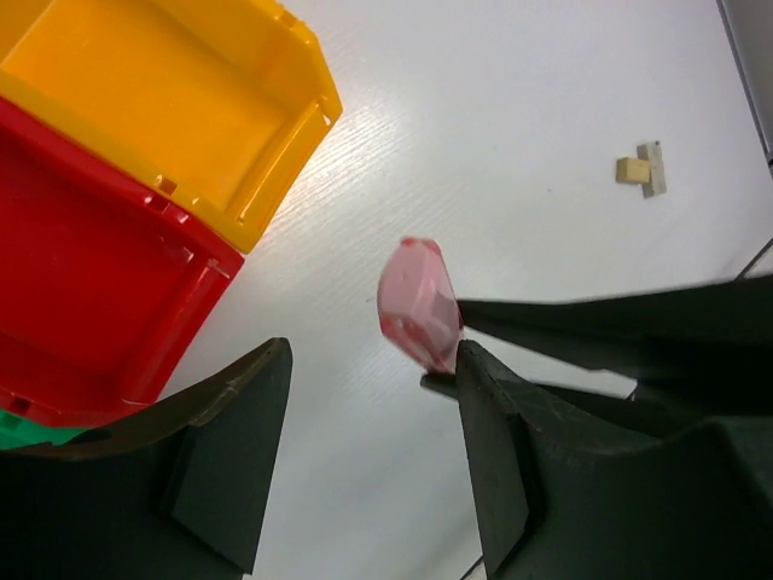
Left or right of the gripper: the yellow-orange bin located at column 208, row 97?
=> left
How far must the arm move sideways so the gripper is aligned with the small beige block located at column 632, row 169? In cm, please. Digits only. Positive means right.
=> 24.1
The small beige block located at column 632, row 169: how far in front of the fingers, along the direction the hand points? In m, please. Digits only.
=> 0.300
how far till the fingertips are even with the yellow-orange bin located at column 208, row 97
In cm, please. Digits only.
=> 21.9
